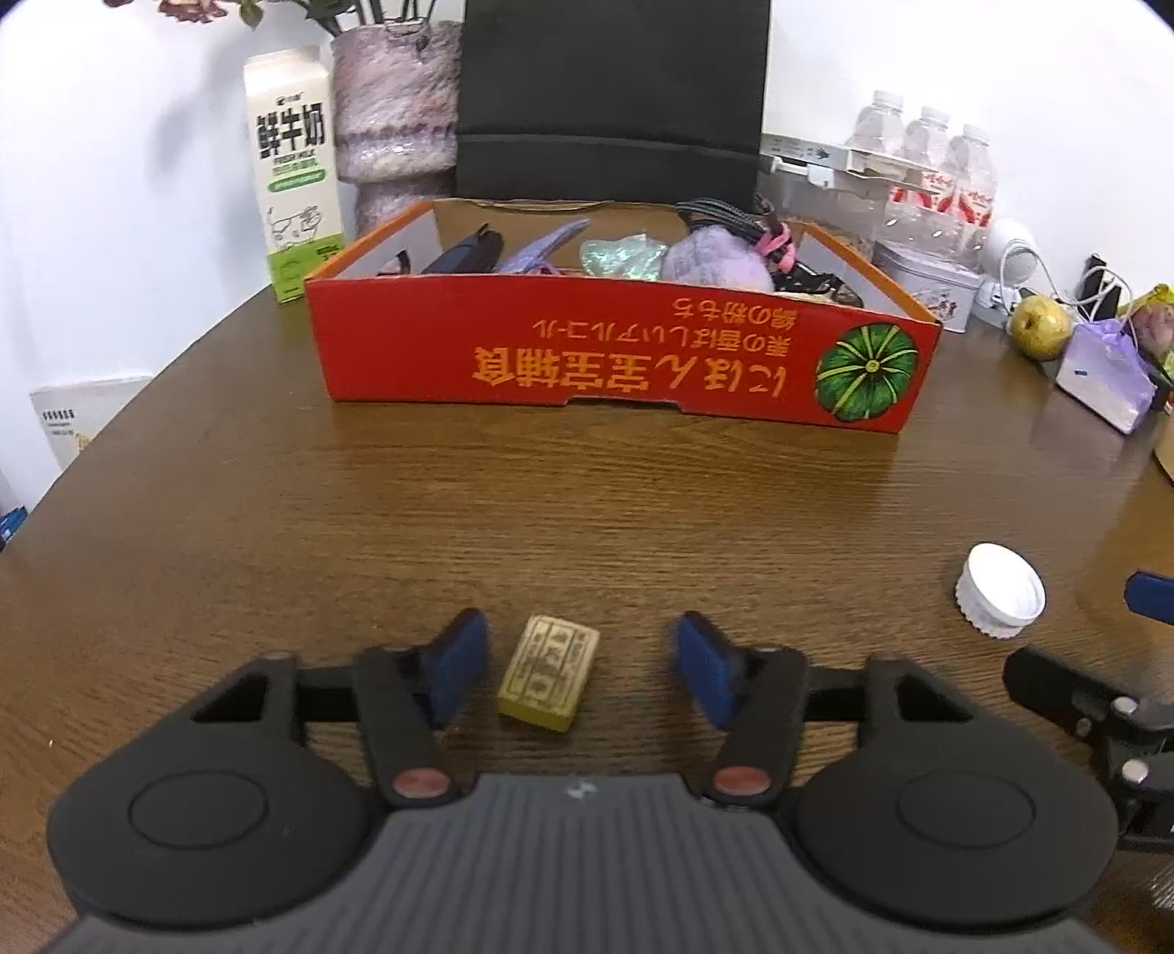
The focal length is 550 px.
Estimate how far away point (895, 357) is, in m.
0.24
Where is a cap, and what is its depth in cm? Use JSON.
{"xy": [1000, 589], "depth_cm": 16.5}
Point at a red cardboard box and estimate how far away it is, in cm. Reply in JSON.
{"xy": [624, 368], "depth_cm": 25.9}
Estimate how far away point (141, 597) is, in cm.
16.8
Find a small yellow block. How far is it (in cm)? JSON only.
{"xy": [549, 674], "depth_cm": 14.7}
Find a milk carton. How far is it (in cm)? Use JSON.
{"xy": [296, 173], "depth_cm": 35.6}
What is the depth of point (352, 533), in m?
0.20
